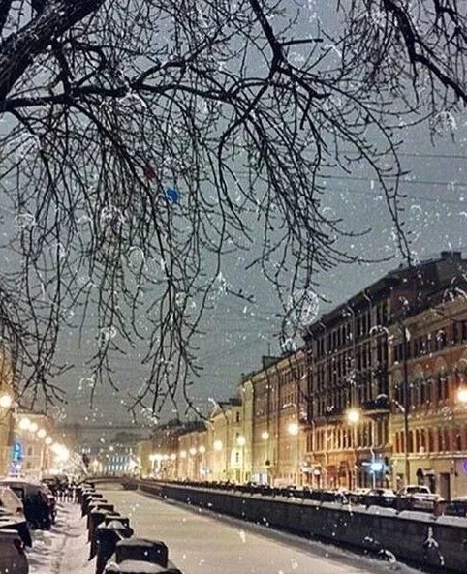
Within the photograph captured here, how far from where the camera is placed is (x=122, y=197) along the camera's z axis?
33.1ft

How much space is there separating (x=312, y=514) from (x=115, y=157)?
94.3 feet

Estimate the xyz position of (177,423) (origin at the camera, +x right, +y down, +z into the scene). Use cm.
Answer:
(-58, 141, 980)

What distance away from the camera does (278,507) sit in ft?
136

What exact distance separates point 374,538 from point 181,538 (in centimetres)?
607

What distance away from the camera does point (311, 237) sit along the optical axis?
8.71 metres

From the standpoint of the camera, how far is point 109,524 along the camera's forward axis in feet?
42.3

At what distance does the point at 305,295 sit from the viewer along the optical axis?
8.45 meters

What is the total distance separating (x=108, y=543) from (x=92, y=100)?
6.01 meters

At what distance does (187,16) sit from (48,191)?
2301 mm

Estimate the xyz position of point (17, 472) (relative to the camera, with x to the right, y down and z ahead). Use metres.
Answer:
(-16.42, 14.13, 71.85)

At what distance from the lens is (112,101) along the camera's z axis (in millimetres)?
9716

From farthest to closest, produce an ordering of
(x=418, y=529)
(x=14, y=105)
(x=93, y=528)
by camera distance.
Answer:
(x=418, y=529) → (x=93, y=528) → (x=14, y=105)

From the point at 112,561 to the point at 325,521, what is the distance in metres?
28.4

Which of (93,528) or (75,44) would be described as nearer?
(75,44)

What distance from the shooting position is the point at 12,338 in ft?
32.7

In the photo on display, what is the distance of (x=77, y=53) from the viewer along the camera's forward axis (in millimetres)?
10102

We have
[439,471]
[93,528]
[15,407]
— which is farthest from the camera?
[439,471]

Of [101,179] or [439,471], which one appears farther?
[439,471]

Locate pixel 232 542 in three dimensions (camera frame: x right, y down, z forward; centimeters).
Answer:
(-5, 809, 3009)

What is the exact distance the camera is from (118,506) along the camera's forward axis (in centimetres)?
5262

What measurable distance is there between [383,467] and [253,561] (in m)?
56.2

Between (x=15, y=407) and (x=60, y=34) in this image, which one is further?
(x=15, y=407)
